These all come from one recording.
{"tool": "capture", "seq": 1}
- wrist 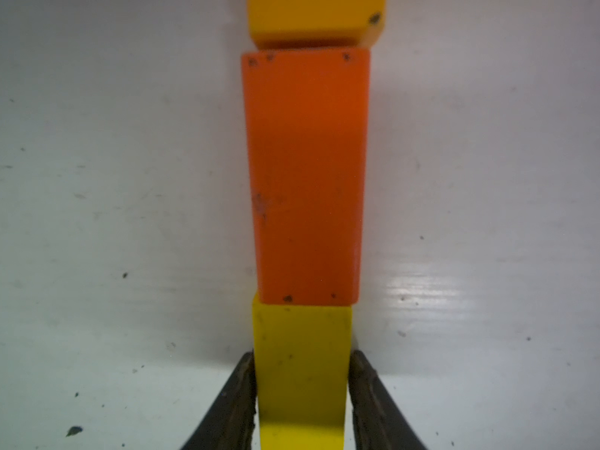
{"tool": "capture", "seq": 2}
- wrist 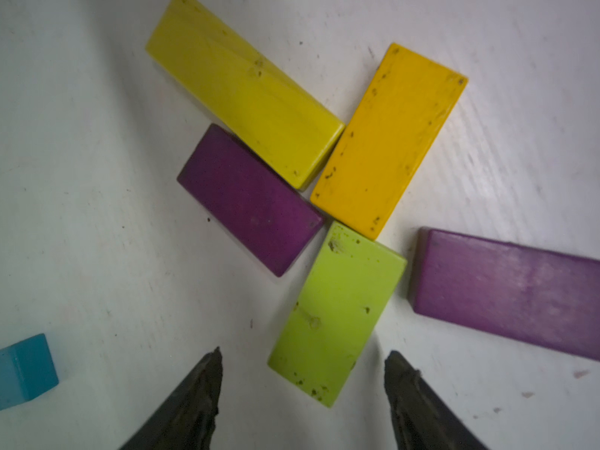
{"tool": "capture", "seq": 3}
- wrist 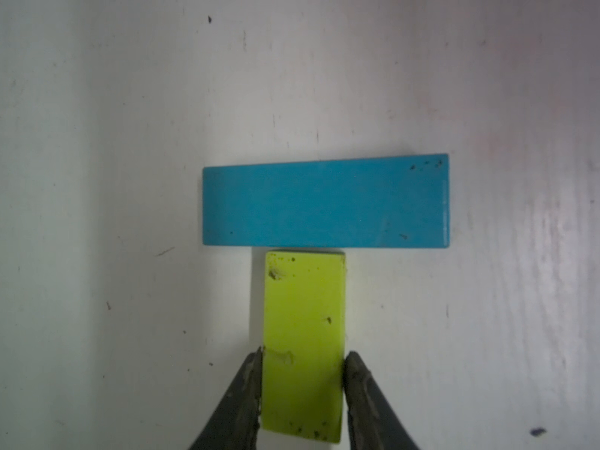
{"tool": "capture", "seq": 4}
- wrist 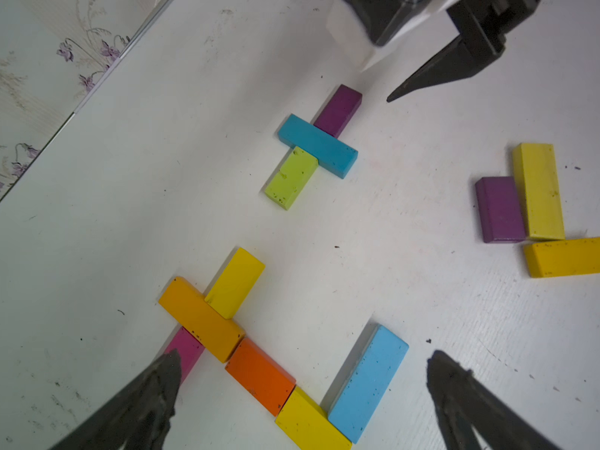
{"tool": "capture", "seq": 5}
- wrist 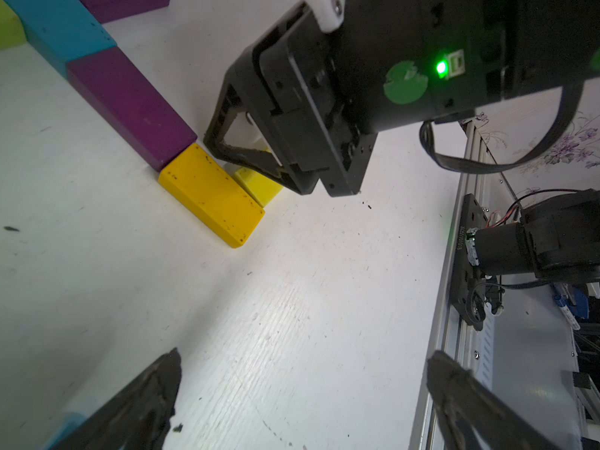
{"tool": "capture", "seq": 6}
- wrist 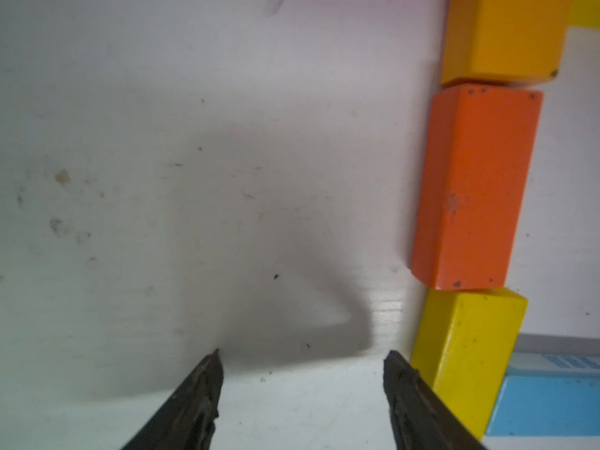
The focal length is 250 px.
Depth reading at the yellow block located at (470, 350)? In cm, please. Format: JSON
{"value_cm": 9}

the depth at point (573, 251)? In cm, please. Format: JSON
{"value_cm": 10}

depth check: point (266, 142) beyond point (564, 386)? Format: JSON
{"value": false}

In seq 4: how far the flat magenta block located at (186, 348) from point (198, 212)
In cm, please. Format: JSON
{"value_cm": 13}

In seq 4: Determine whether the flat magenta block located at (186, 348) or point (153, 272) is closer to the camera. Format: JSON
{"value": "flat magenta block located at (186, 348)"}

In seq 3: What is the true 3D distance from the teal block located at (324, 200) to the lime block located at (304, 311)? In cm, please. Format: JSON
{"value_cm": 4}

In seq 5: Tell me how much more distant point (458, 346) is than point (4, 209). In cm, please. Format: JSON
{"value_cm": 19}

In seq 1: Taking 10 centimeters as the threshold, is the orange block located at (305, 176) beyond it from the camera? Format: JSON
{"value": false}

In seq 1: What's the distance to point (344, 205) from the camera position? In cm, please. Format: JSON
{"value_cm": 7}

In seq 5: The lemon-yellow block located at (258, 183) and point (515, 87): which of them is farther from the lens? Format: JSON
{"value": "lemon-yellow block located at (258, 183)"}

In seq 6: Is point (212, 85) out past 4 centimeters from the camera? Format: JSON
{"value": true}

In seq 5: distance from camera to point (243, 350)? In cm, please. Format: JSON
{"value_cm": 16}

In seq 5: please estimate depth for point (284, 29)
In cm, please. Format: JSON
{"value_cm": 10}

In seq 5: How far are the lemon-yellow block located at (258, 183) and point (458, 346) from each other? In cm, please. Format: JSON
{"value_cm": 30}

